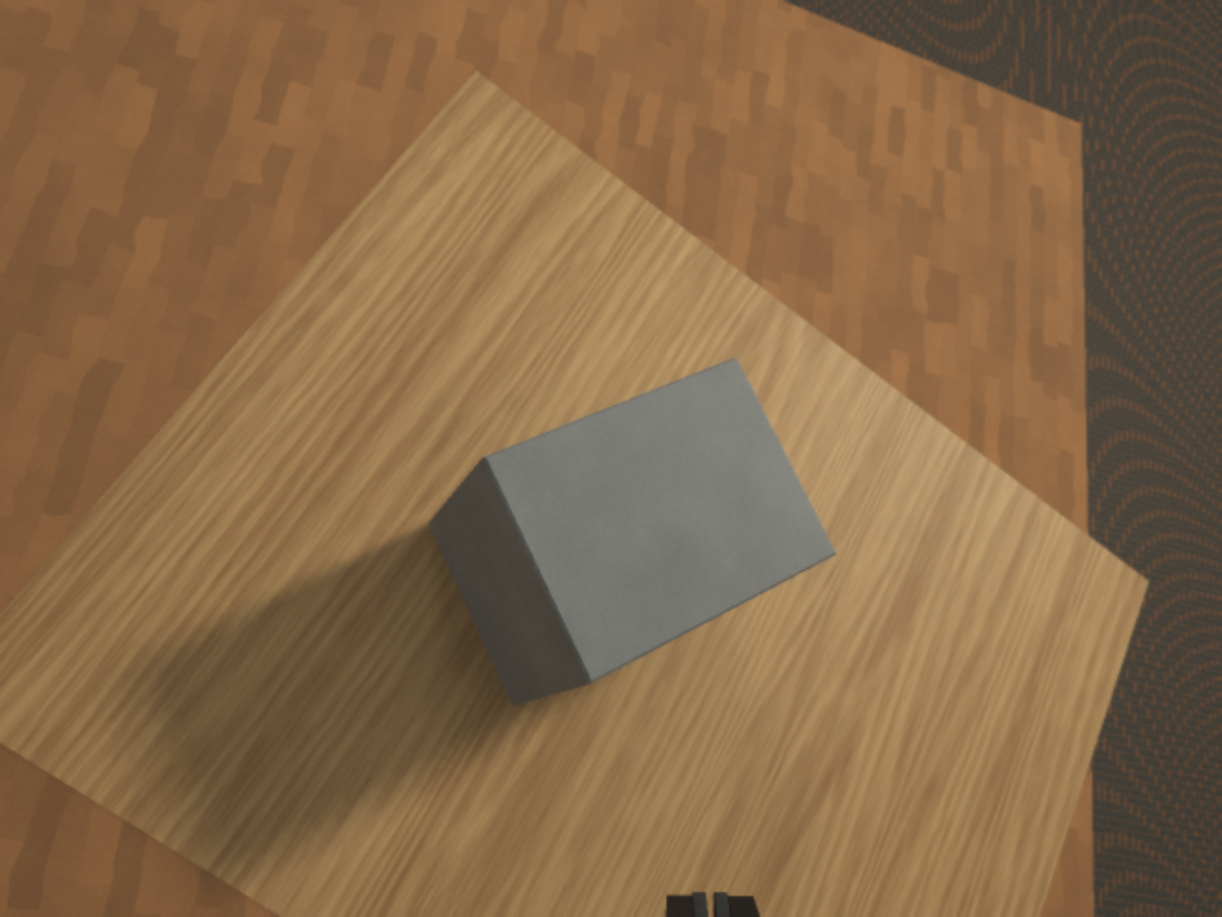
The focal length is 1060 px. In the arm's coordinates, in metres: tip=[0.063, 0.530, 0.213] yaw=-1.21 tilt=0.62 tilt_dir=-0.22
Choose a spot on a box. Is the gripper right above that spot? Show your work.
Box: pixel (625, 532)
Going straight down, the gripper lands at: (414, 843)
Gap right in the image ≈ 0.041 m
Gap up in the image ≈ 0.088 m
Image right, in the arm's axes = (cos(yaw), sin(yaw)) = (cos(-1.21), sin(-1.21)) = (0.353, -0.936)
Image up, in the arm's axes = (-sin(yaw), cos(yaw)) = (0.936, 0.353)
Move = gap right * image right + gap up * image up = 0.041 * (0.353, -0.936) + 0.088 * (0.936, 0.353) = (0.097, -0.007) m
New position = tip + move = (0.063, 0.530) + (0.097, -0.007) = (0.160, 0.523) m
Distance to move = sqrt(0.097^2 + (-0.007)^2) = 0.097 m
Lined up (within 0.02 m)? 0.097 >= 0.02, so no
